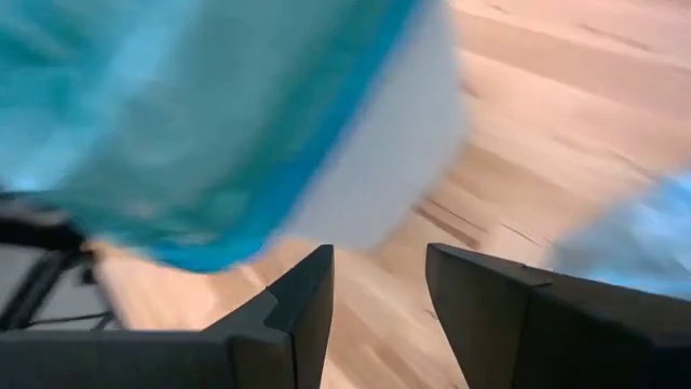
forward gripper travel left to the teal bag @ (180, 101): 0.04m
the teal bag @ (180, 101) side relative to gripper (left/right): Left
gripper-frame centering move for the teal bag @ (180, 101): Left: 0.07m; up: 0.04m
